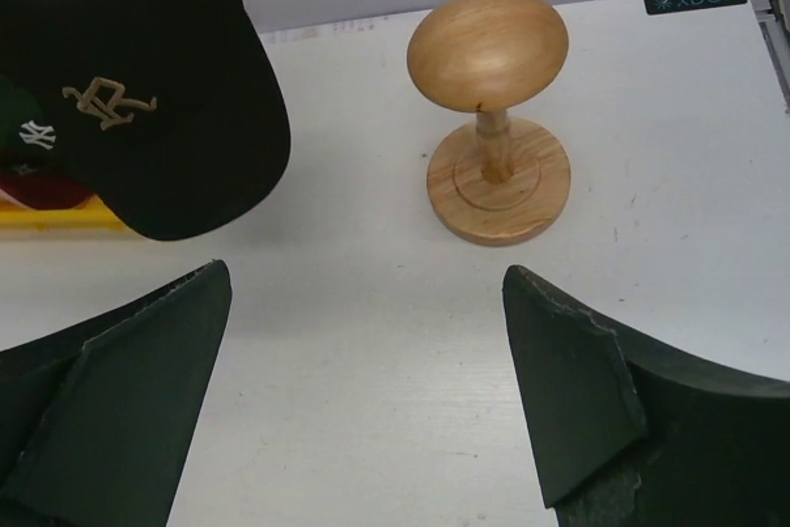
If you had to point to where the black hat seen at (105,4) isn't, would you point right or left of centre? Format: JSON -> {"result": "right"}
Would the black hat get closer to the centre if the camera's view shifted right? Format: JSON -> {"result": "no"}
